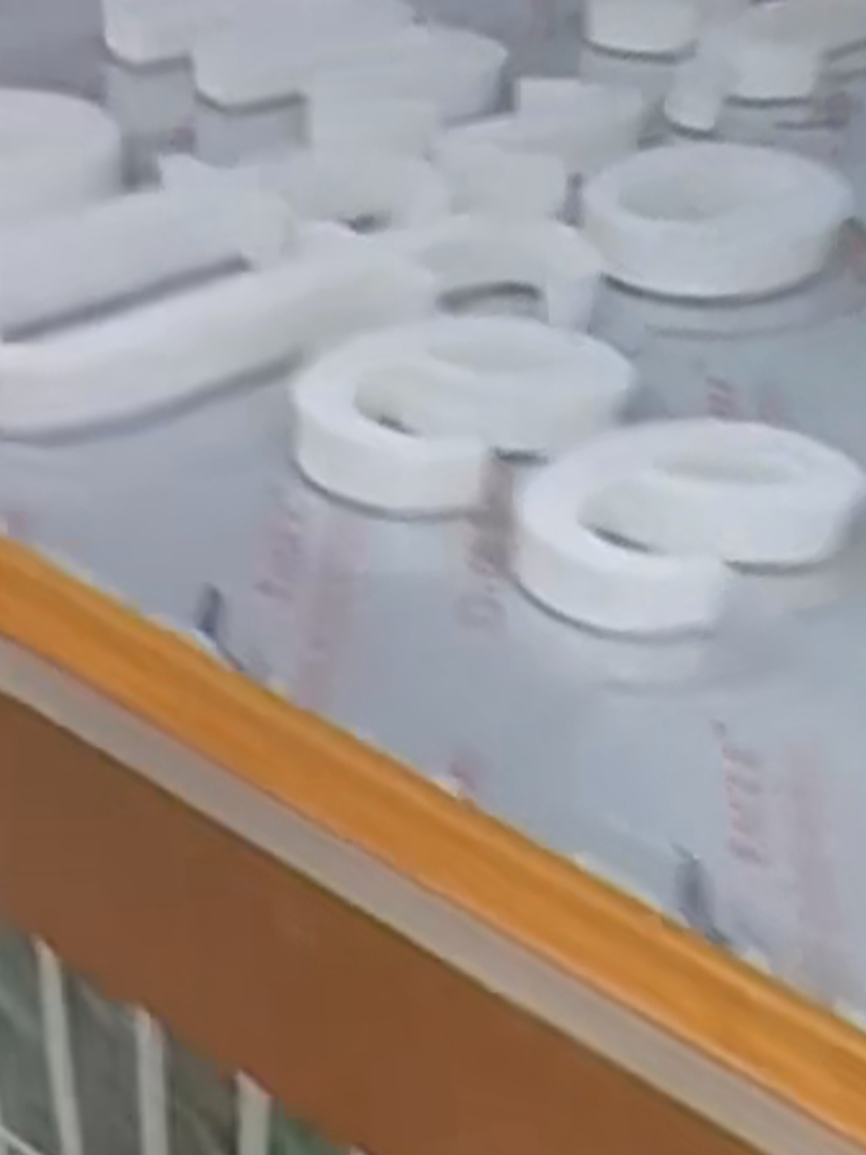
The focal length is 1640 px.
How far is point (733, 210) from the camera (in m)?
0.78
